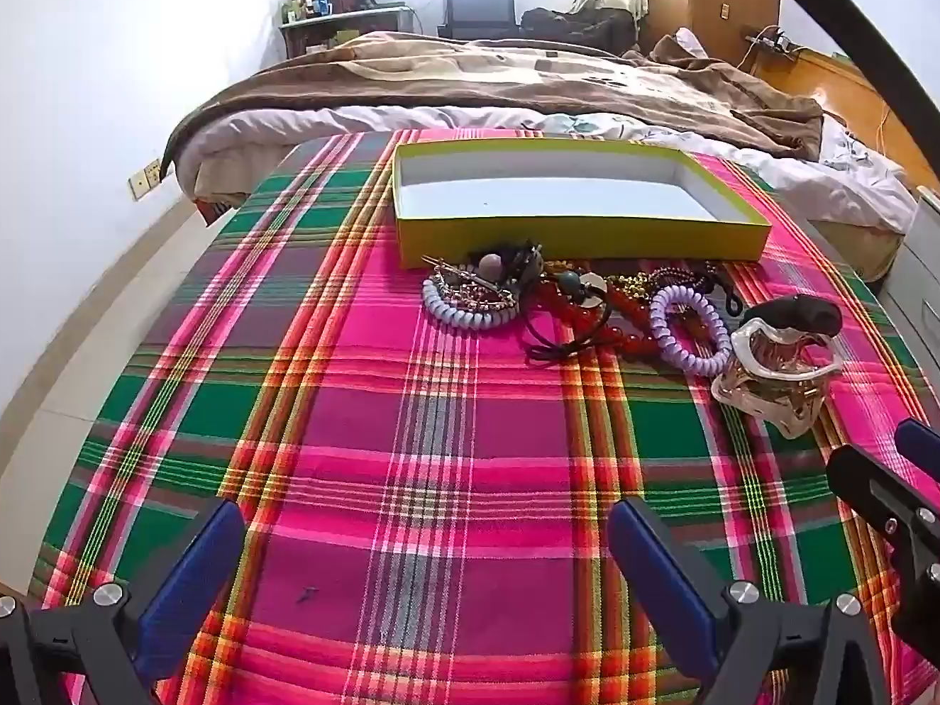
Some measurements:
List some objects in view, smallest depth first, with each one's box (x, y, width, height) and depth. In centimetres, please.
purple spiral hair tie: [650, 285, 82, 92], 19.1 cm
black hair tie: [518, 274, 96, 88], 20.7 cm
red bead bracelet: [538, 282, 122, 74], 21.7 cm
yellow-green box: [392, 138, 378, 130], 32.1 cm
bed: [162, 30, 755, 252], 98.8 cm
brown blanket: [162, 33, 661, 135], 109.7 cm

